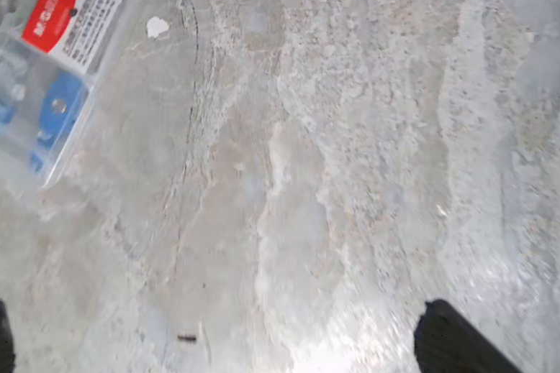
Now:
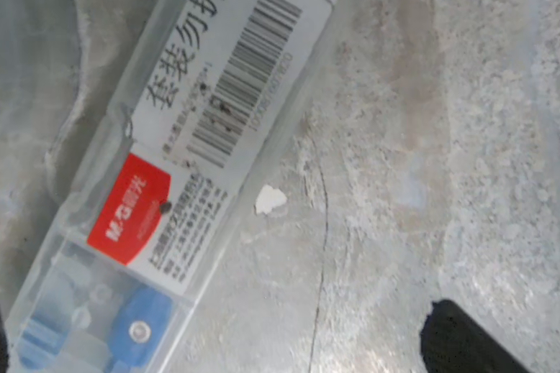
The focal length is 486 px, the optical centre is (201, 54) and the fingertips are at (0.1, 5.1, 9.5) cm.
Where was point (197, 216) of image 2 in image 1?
[94, 18]
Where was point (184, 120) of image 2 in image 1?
out of view
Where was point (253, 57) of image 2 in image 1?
out of view
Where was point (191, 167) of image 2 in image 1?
out of view
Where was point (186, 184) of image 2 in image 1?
out of view
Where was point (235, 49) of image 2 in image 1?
out of view
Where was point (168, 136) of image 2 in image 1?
out of view
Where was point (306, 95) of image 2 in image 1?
out of view
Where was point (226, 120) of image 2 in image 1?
out of view
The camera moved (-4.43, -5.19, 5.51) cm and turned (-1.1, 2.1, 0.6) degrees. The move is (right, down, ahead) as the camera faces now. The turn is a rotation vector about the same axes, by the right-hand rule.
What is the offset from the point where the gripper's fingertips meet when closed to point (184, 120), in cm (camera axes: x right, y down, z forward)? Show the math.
Same point in image 1: out of view, so can't triangulate
Estimated depth ≈ 12.6 cm
Right of the camera = (x − centre x) × depth ÷ focal length = (184 − 201) × 12.6 ÷ 486 = -0.4 cm
Down from the camera = (y − centre y) × depth ÷ focal length = (120 − 54) × 12.6 ÷ 486 = 1.7 cm
Offset = (right, down, depth) − fingertips = (-0.4, 1.7, 12.6) − (0.1, 5.1, 9.5) = (-0.5, -3.4, 3.1) cm
Would closing now pinch that exact spot? no
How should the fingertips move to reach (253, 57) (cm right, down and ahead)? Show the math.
Same point in image 1: out of view, so can't triangulate
Estimated depth ≈ 12.5 cm
Right of the camera = (x − centre x) × depth ÷ focal length = (253 − 201) × 12.5 ÷ 486 = 1.3 cm
Down from the camera = (y − centre y) × depth ÷ focal length = (57 − 54) × 12.5 ÷ 486 = 0.1 cm
Offset = (right, down, depth) − fingertips = (1.3, 0.1, 12.5) − (0.1, 5.1, 9.5) = (1.2, -5.0, 3.0) cm
Would closing now pinch that exact spot? no
